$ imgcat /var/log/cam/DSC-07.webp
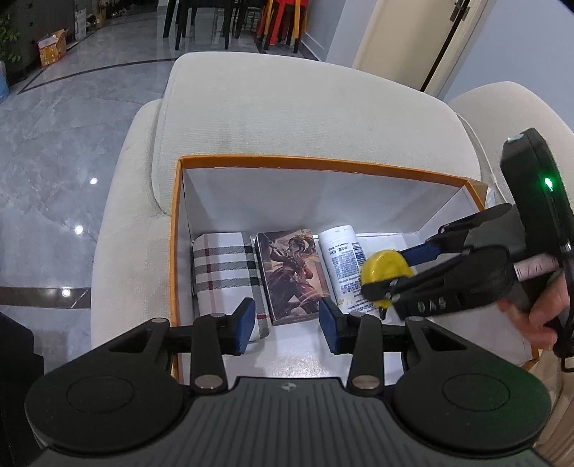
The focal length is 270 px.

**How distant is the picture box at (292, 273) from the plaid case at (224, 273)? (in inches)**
~2.4 in

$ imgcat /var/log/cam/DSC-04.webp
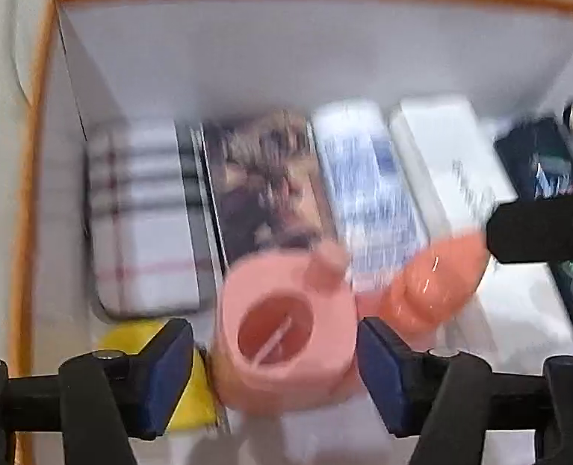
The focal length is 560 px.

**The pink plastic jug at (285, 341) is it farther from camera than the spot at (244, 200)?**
nope

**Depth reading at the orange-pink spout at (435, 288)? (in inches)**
~7.1 in

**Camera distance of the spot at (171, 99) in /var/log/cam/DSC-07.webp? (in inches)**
~11.8 in

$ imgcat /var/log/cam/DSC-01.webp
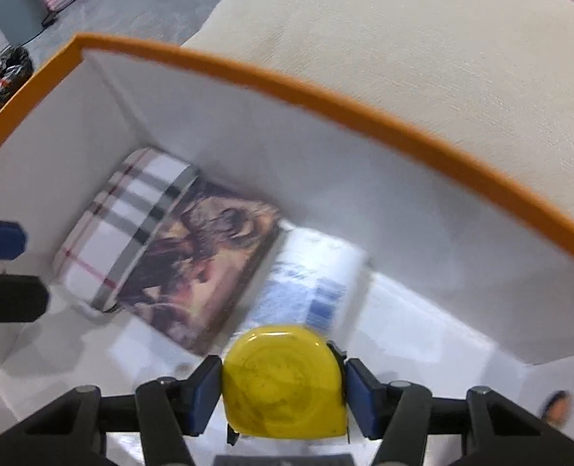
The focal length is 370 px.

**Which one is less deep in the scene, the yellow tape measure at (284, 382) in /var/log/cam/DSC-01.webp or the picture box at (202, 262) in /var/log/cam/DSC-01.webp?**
the yellow tape measure

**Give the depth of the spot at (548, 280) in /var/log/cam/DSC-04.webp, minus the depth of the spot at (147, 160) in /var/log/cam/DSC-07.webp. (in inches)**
-2.4 in

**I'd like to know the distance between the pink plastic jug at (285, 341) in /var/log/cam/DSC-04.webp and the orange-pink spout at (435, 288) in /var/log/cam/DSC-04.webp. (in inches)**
~2.3 in

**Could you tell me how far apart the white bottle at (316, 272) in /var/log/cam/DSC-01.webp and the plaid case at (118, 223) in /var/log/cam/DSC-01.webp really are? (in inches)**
~4.4 in

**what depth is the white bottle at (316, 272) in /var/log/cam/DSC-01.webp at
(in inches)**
~6.4 in

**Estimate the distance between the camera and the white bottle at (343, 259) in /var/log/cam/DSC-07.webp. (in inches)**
~10.3 in

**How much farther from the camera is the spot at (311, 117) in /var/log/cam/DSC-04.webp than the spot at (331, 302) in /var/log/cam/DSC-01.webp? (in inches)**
5.6 in

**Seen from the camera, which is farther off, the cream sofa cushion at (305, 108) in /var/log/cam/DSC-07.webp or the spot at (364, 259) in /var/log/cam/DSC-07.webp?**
the cream sofa cushion at (305, 108) in /var/log/cam/DSC-07.webp

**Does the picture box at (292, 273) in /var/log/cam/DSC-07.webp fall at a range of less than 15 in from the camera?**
yep

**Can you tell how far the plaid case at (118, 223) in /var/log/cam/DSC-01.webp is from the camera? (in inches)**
~7.5 in

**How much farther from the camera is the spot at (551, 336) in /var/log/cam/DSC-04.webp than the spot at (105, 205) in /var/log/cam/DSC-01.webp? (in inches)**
2.4 in

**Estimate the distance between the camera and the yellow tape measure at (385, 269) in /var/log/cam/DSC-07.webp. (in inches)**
~9.2 in

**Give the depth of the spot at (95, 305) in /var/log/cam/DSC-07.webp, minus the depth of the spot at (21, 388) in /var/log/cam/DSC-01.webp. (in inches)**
2.0 in

